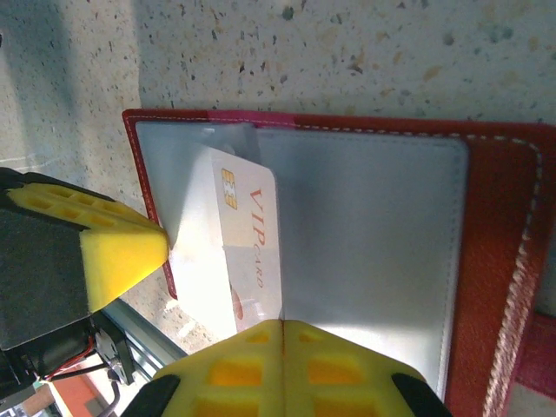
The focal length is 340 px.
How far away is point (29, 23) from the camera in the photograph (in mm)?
205

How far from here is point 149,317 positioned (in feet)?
0.83

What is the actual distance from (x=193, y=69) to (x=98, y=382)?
1.971 feet

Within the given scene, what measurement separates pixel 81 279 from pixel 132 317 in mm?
188

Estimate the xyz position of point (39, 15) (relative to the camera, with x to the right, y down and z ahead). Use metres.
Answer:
(-0.137, -0.112, 0.192)

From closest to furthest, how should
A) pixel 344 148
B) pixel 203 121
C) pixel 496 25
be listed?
pixel 496 25 < pixel 344 148 < pixel 203 121

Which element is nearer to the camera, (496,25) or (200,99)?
(496,25)

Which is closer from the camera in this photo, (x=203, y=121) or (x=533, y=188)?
(x=533, y=188)

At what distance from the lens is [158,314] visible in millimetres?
238

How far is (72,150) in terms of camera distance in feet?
0.78

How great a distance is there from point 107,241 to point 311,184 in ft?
0.28

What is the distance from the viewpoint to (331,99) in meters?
0.09

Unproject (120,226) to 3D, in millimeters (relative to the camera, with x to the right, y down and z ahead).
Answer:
(-67, 6, 142)

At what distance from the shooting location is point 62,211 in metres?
0.14

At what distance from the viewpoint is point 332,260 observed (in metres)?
0.10

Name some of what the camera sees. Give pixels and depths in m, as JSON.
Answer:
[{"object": "red cover", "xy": [499, 225], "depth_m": 0.067}, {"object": "white credit card", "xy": [248, 217], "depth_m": 0.110}]

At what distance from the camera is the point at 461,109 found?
0.07 m

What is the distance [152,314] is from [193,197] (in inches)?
5.87
